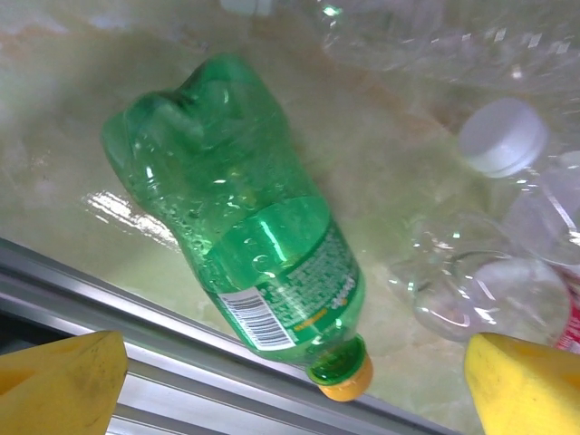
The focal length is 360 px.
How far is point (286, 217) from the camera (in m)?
0.124
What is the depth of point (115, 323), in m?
0.179
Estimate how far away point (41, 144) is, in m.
0.144
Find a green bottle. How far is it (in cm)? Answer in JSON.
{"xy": [200, 151], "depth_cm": 12.0}
